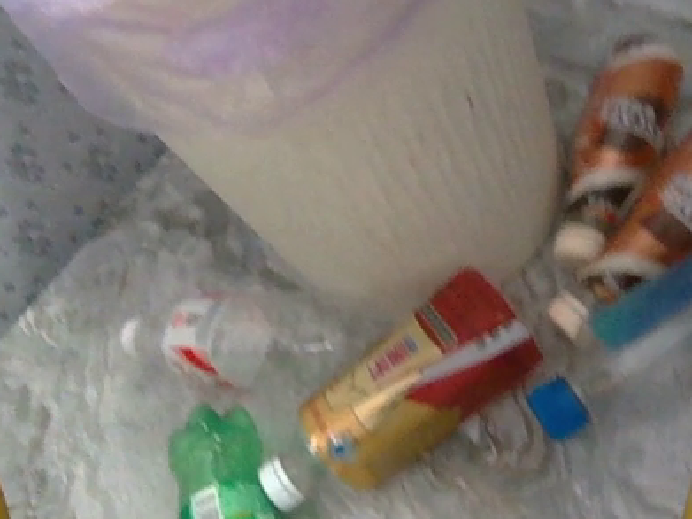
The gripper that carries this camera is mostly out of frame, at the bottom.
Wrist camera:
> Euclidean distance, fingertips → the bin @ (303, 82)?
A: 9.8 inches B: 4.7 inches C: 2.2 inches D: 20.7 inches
A
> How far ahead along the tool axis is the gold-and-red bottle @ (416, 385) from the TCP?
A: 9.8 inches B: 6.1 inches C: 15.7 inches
A
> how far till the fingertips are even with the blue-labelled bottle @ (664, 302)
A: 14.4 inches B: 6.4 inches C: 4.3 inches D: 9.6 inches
D
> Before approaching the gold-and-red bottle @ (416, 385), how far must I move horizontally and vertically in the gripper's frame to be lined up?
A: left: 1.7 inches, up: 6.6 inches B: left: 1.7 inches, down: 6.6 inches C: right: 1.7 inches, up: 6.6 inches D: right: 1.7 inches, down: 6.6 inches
D
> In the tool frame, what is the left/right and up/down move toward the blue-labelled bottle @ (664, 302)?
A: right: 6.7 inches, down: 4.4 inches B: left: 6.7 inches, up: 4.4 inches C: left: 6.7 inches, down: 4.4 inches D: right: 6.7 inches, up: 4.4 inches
A
